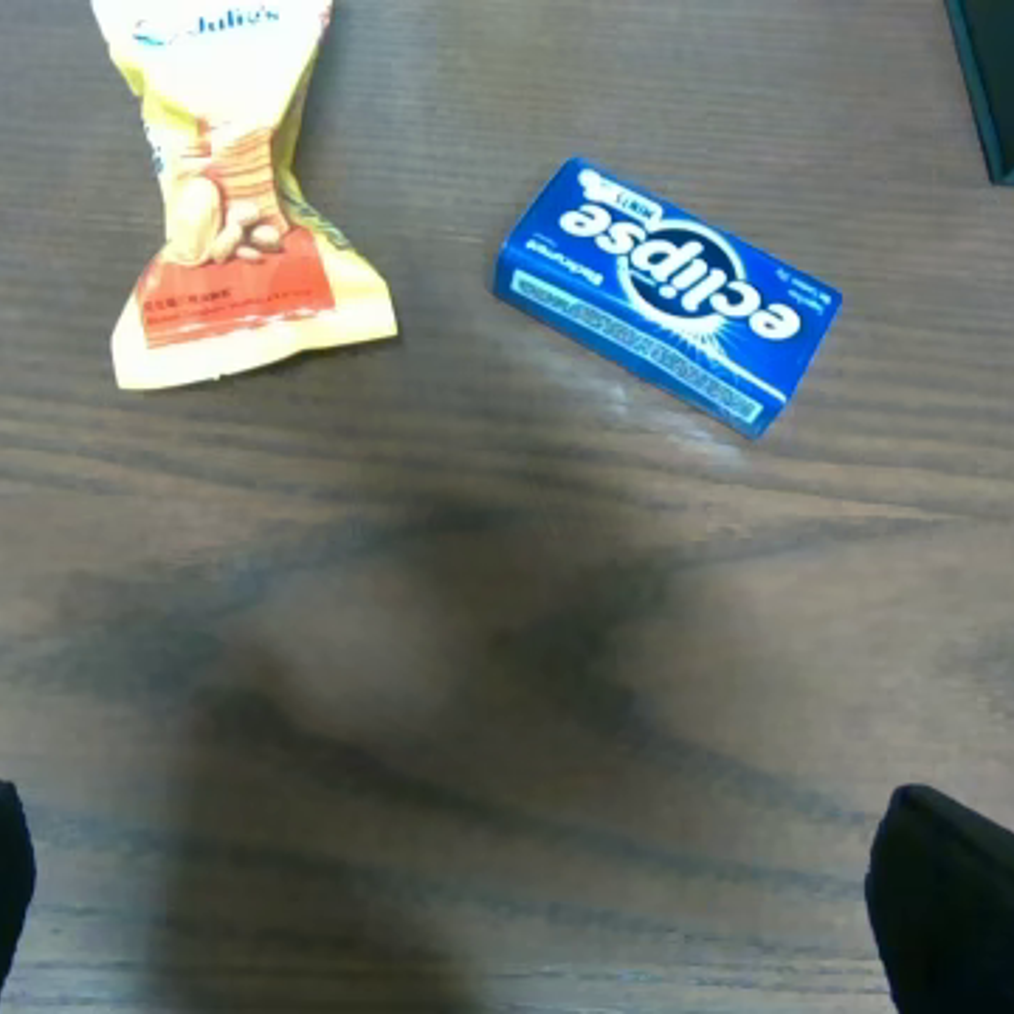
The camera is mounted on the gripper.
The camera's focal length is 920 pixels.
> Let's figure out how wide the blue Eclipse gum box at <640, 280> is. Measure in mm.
38 mm
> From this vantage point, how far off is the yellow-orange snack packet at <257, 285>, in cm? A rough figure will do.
21 cm
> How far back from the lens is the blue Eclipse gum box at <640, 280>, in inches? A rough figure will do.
8 in
